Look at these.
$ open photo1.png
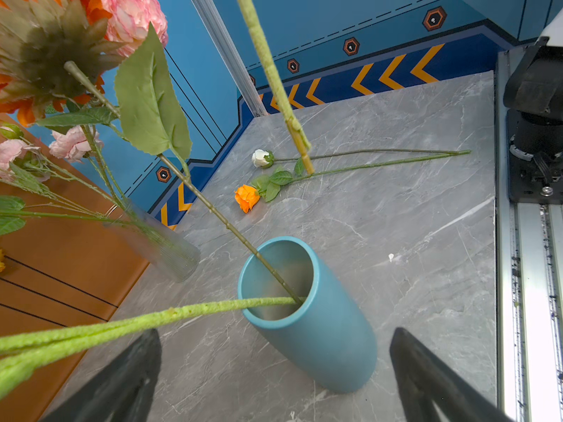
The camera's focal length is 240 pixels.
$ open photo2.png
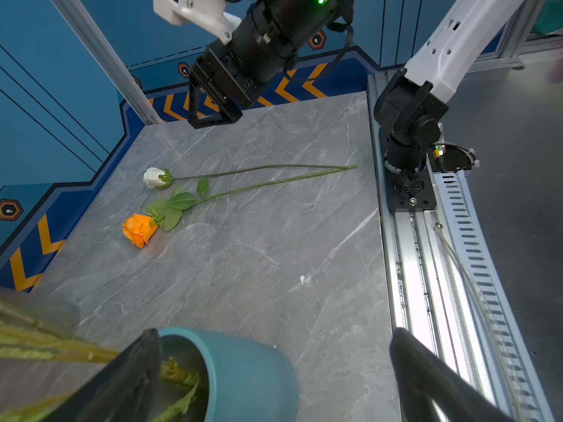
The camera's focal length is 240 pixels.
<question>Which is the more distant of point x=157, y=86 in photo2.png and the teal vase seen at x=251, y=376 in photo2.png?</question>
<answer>Point x=157, y=86 in photo2.png</answer>
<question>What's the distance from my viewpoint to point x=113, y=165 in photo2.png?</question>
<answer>71.9 centimeters</answer>
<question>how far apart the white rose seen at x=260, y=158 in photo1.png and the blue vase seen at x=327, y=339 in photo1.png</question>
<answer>52.1 centimeters</answer>
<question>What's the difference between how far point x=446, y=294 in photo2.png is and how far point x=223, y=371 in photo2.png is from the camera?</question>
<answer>18.0 centimeters</answer>
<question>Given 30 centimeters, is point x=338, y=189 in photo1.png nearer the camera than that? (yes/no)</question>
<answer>No</answer>
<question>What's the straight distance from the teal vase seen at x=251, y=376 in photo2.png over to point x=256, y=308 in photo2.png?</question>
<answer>20.4 centimeters</answer>
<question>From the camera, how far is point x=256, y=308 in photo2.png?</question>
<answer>36.9 centimeters</answer>
